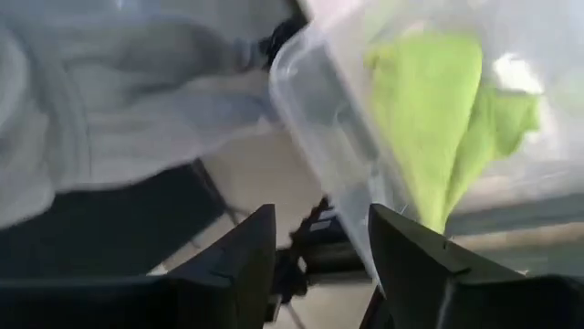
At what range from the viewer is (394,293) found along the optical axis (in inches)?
3.32

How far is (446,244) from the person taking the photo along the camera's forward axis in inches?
2.91

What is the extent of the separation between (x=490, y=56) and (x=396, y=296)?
29.4cm

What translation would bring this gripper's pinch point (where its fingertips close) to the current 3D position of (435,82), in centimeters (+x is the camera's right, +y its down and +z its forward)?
(11.5, -9.3, 15.9)

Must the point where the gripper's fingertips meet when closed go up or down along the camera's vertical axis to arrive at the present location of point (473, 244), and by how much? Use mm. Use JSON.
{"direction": "down", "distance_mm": 80}

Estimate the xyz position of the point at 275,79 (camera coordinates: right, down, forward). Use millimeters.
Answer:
(-18, -67, 233)

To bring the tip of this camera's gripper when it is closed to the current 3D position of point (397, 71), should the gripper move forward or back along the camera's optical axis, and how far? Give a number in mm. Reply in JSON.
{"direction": "forward", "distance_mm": 175}

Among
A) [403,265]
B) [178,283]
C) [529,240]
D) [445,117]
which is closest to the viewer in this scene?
[178,283]

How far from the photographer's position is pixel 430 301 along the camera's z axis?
67 millimetres

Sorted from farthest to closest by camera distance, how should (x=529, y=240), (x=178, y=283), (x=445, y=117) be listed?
(x=529, y=240) → (x=445, y=117) → (x=178, y=283)

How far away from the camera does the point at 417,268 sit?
0.235 ft

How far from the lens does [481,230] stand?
0.350 metres

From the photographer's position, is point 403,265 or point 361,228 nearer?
point 403,265

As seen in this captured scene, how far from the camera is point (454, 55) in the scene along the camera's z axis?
26.2 cm

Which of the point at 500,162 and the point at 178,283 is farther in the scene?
the point at 500,162

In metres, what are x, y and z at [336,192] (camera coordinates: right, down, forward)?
(0.035, 0.025, 0.265)

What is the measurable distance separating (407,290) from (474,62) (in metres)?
0.251

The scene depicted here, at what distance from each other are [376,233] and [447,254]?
0.100ft

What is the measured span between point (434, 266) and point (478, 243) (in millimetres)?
354

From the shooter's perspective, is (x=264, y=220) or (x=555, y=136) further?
(x=555, y=136)

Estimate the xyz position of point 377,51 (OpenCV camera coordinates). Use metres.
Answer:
(0.086, -0.122, 0.320)

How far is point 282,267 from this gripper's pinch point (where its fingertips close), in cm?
45.2

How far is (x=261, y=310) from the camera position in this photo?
3.25 inches

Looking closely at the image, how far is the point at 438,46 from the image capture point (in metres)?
0.270

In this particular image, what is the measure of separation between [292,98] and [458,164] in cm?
16.7

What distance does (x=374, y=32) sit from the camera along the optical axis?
1.079 feet
